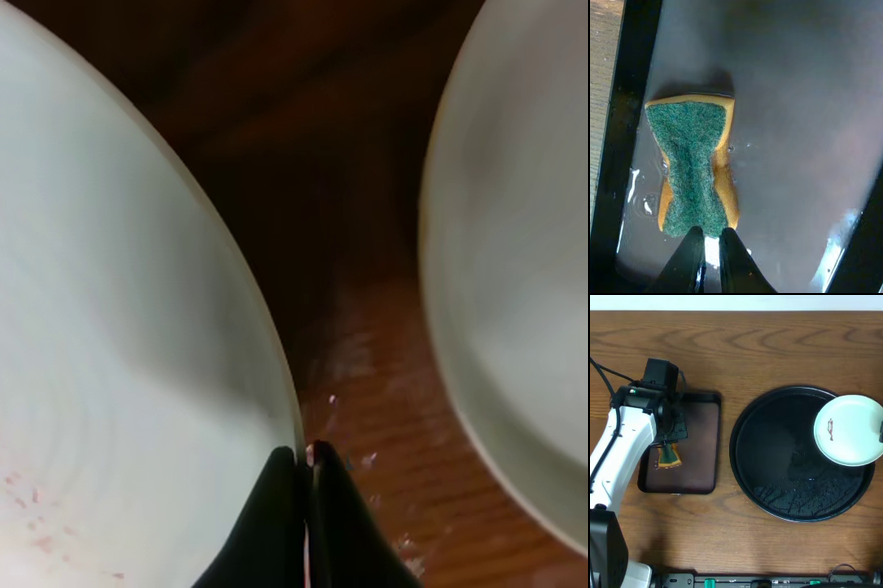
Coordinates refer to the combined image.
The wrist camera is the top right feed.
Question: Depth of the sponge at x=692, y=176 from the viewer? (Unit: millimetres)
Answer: ~159 mm.

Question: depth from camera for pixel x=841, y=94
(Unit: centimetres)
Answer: ~18.3 cm.

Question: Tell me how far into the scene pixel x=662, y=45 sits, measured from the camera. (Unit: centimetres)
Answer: ~17.0 cm.

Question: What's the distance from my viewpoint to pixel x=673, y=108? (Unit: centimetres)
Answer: ~15.4 cm.

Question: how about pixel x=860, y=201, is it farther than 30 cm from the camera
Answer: No.

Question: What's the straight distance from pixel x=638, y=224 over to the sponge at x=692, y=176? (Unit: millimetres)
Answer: ~76 mm.

